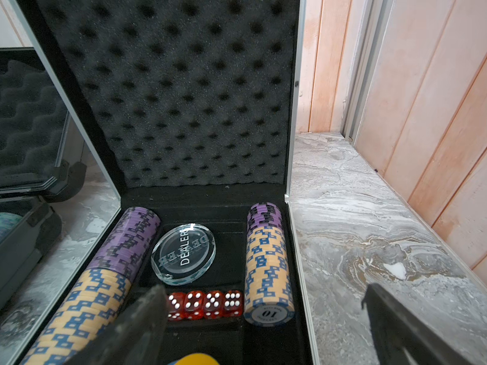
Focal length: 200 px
What planar nudge makes the fingers point straight at the smaller silver case seen at 183,94?
(a) right 8.2 centimetres, up 6.9 centimetres (b) right 8.2 centimetres, down 6.9 centimetres (c) left 8.2 centimetres, down 6.9 centimetres (d) left 8.2 centimetres, up 6.9 centimetres
Answer: (d)
How far forward along the tool axis does the smaller silver case seen at 183,94 sit relative to the gripper's fingertips?
(a) 14.5 centimetres (b) 24.4 centimetres
Answer: (a)
